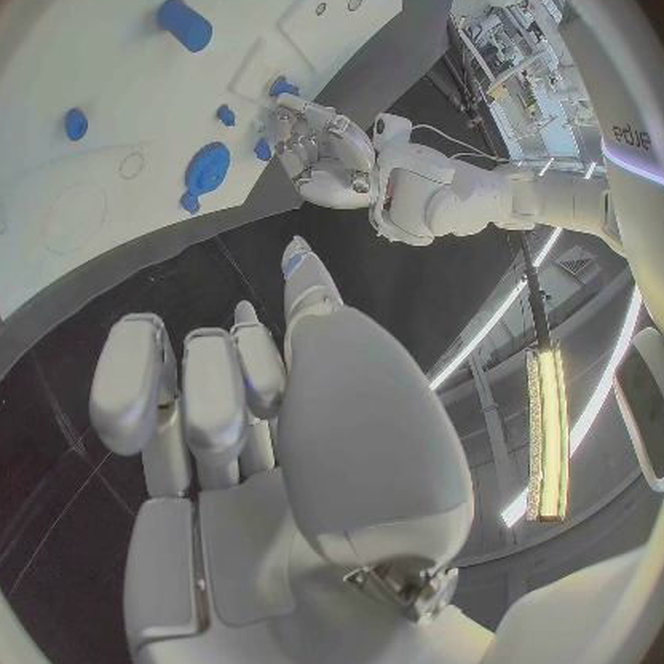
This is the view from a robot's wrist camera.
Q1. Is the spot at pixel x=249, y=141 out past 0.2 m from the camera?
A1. yep

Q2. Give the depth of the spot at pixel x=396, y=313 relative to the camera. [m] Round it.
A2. 1.18 m

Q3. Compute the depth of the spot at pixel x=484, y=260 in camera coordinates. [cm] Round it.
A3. 116 cm

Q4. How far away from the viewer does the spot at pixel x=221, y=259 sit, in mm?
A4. 900 mm

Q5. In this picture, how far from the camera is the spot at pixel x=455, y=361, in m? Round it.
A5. 2.28 m

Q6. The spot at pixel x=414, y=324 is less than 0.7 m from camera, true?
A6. nope

